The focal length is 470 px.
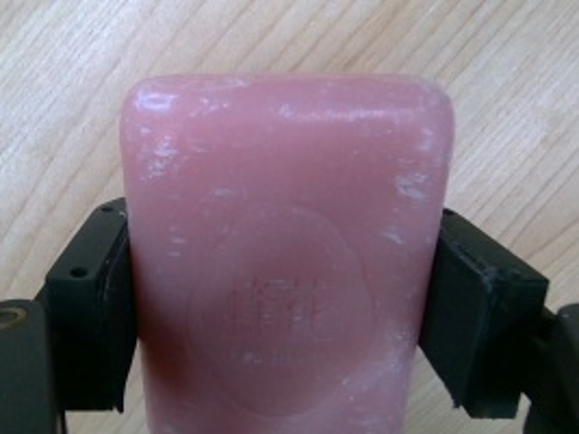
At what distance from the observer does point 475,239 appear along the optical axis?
0.085 m

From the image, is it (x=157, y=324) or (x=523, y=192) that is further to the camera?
(x=523, y=192)

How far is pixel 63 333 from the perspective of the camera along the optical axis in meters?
0.067

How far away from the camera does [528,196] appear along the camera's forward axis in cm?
15.2

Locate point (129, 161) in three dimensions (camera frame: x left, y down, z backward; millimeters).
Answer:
(25, -9, -71)

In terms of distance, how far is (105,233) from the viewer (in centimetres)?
7.9

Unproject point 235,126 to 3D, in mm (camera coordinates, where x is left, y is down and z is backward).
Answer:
(8, -13, -69)

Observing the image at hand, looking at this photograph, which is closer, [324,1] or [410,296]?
[410,296]

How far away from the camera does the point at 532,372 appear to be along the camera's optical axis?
0.249 feet

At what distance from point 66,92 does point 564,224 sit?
0.153 metres

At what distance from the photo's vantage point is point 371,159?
0.072m

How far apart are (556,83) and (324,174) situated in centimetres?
10.7

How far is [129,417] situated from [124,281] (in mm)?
91

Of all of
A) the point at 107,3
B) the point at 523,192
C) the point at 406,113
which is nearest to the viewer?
the point at 406,113

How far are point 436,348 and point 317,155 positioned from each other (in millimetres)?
40

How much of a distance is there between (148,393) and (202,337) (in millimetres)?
18

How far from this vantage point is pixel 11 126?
0.119 meters

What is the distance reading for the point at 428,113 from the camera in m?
0.071

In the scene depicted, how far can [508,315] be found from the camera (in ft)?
0.240

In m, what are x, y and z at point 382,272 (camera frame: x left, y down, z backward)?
(-0.015, 0.009, -0.078)

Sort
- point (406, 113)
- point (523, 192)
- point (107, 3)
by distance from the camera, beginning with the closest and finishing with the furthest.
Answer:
1. point (406, 113)
2. point (107, 3)
3. point (523, 192)

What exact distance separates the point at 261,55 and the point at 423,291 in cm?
7.8
